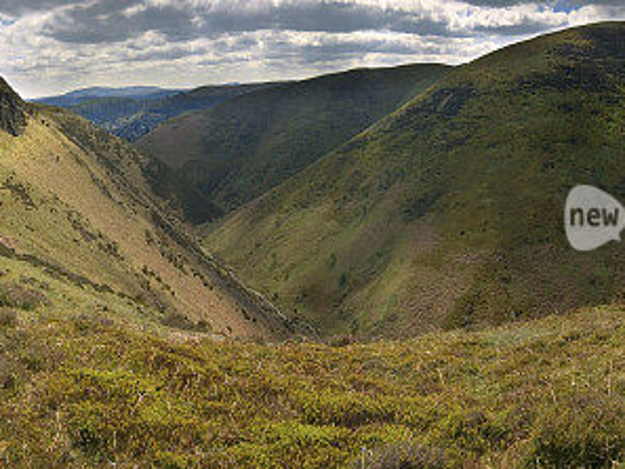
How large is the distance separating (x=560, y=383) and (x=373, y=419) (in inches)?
222

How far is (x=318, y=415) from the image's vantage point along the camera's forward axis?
1536cm

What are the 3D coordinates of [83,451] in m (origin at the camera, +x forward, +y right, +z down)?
(12.27, -4.70, 4.38)

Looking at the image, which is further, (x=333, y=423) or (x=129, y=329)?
(x=129, y=329)

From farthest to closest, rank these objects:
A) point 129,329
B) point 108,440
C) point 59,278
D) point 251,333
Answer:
1. point 251,333
2. point 59,278
3. point 129,329
4. point 108,440

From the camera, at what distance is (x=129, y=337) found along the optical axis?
19564 mm

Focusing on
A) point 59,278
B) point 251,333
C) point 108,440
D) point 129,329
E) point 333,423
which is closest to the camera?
point 108,440

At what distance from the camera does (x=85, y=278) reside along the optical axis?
45932 millimetres

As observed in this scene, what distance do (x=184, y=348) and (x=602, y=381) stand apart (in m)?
11.5

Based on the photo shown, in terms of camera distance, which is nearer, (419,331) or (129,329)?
(129,329)

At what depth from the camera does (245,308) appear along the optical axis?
246 ft

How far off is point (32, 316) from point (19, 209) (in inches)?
1611

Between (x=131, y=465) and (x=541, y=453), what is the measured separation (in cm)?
796

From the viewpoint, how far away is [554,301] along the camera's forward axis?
74.3m

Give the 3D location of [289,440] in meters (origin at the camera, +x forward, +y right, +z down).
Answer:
(13.57, -0.63, 4.31)

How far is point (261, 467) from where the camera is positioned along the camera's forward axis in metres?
12.4

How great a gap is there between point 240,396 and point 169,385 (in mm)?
1833

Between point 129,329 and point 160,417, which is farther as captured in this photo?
point 129,329

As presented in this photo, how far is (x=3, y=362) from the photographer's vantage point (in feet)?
51.3

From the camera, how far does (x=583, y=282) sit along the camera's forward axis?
76.6m

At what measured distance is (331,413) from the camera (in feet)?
50.9

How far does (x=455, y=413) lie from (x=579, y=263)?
6893cm

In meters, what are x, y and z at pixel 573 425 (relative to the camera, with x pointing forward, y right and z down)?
(14.09, 4.96, 3.80)
